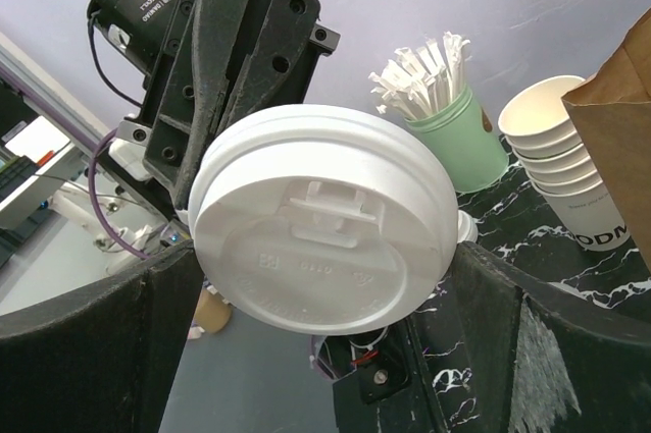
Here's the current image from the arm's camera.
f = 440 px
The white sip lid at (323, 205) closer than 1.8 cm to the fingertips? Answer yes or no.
No
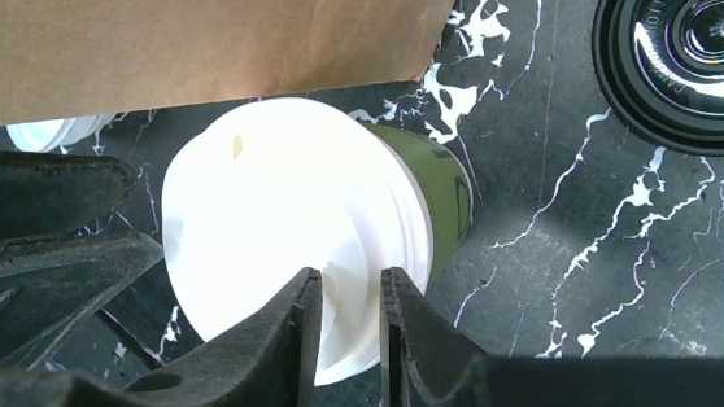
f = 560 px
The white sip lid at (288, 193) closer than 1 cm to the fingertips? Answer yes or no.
No
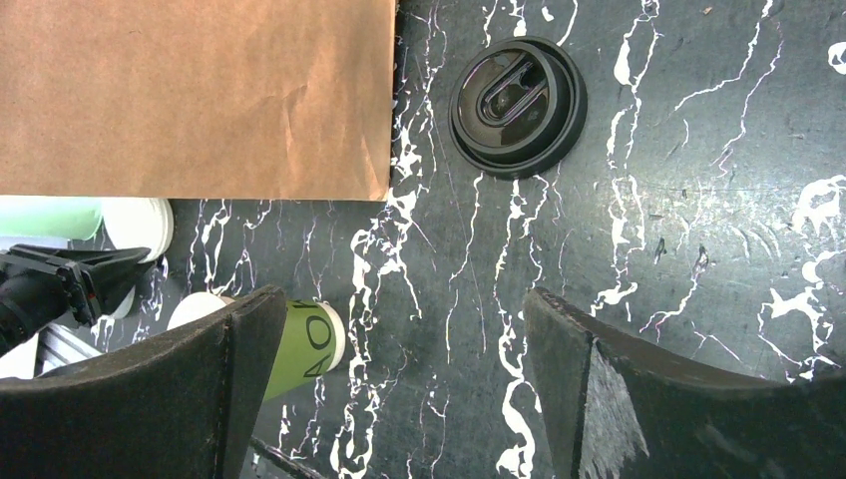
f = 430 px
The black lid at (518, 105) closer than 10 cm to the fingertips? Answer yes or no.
No
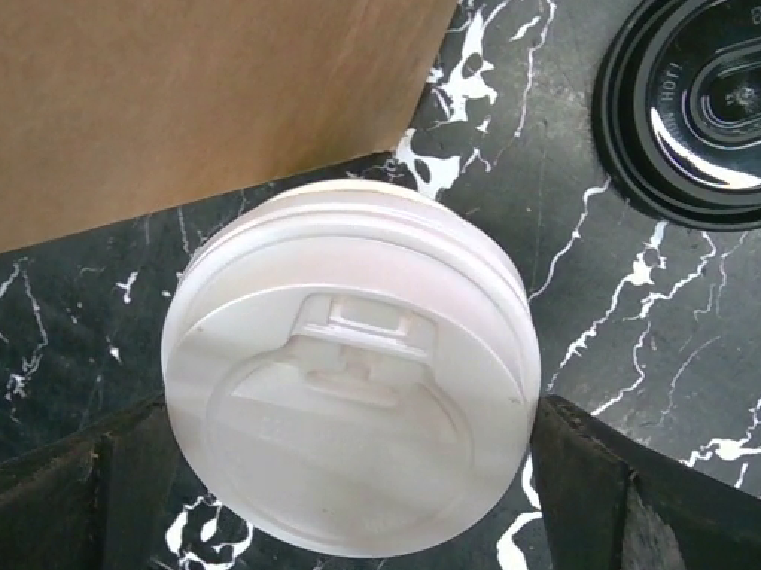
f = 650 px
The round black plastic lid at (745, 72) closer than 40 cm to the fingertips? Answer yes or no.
Yes
